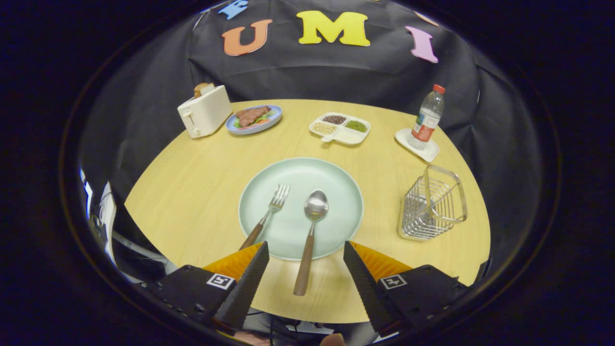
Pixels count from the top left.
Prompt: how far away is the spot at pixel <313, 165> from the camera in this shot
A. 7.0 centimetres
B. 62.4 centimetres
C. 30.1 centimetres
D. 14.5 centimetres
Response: C.

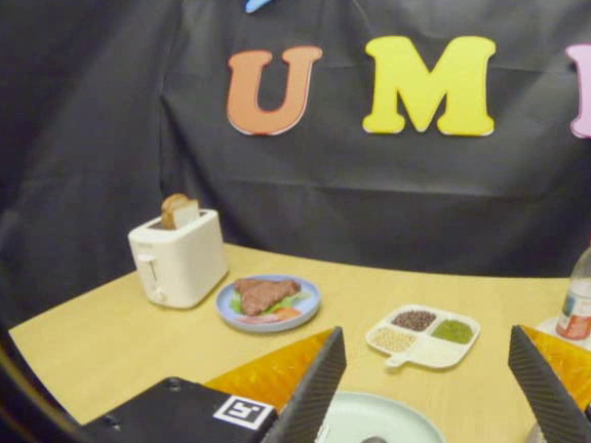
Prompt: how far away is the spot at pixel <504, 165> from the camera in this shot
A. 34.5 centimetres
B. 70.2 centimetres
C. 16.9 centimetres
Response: B.

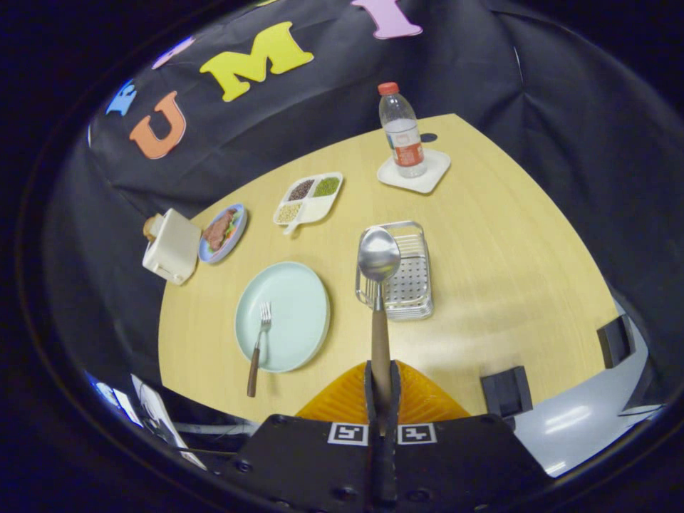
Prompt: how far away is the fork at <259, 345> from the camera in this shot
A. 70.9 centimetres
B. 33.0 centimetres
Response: B.

